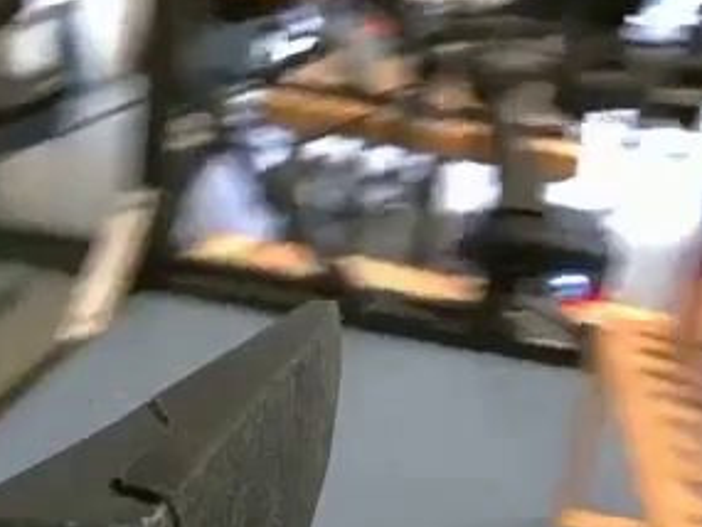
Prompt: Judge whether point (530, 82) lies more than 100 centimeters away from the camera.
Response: nope

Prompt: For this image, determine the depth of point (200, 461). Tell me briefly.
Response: That's 6.9 centimeters.

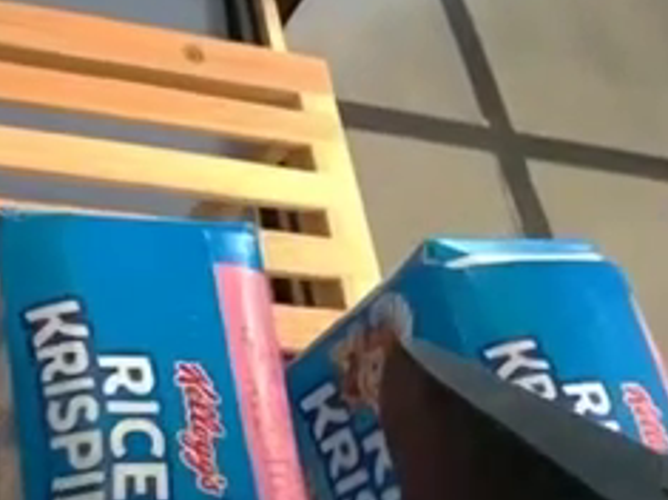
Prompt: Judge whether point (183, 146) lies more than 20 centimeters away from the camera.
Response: yep

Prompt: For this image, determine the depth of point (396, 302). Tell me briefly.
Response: That's 16.5 centimeters.

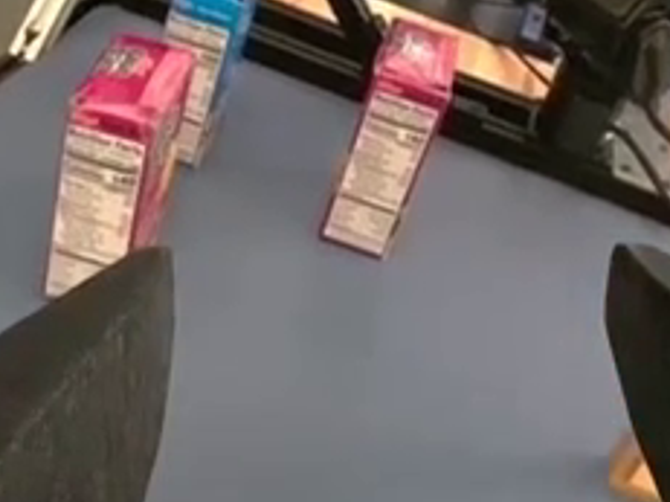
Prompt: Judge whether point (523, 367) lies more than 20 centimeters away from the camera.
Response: yep

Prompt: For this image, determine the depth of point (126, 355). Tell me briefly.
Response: That's 8.7 centimeters.

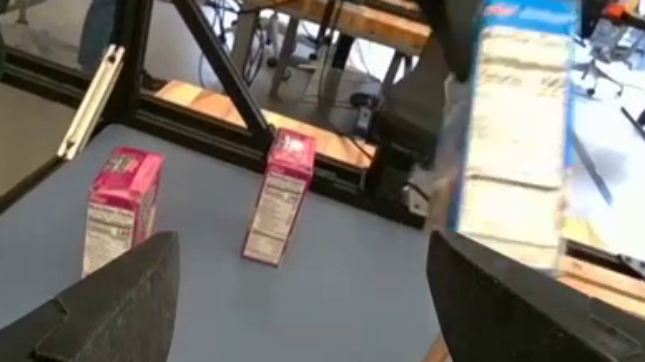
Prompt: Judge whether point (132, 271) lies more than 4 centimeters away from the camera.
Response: yep

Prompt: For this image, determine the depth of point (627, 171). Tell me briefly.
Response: That's 356.8 centimeters.

